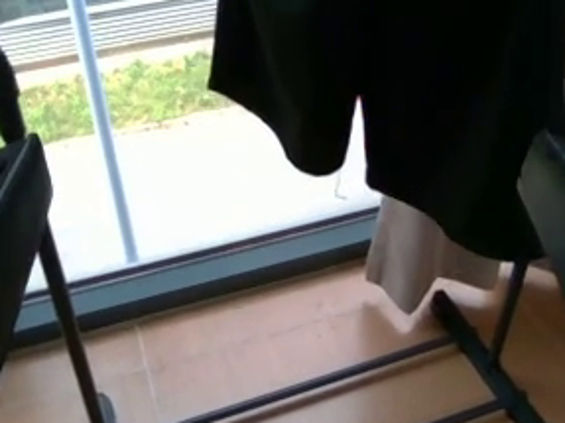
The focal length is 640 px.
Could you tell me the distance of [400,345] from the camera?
1429 millimetres

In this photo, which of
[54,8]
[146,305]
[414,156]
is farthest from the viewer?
[146,305]

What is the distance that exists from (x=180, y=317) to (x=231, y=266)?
174 millimetres

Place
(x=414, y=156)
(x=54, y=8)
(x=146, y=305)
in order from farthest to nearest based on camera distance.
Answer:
(x=146, y=305) > (x=54, y=8) > (x=414, y=156)

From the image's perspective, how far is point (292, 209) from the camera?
160.3cm

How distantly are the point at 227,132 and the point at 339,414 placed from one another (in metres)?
0.634

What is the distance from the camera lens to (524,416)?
1.255 m

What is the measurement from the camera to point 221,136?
1.421 meters

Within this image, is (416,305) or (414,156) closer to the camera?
(414,156)

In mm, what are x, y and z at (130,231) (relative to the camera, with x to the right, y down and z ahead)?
(-354, 45, 1477)

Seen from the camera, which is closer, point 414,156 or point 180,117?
point 414,156

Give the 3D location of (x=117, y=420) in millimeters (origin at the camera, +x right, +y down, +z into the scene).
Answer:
(-331, 416, 1279)

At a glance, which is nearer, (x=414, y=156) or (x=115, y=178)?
(x=414, y=156)

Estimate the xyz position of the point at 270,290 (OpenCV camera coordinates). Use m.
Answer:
(-0.032, 0.190, 1.580)

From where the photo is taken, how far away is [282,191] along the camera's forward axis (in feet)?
5.127

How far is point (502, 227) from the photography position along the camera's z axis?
2.671 feet

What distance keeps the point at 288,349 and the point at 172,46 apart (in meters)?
0.695

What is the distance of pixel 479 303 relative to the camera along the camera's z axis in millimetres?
1484

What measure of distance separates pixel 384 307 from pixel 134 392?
0.596 meters

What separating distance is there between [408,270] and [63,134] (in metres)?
0.761

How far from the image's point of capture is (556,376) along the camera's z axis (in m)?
1.360

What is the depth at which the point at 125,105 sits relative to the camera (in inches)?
51.16

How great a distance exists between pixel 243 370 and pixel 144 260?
374 mm
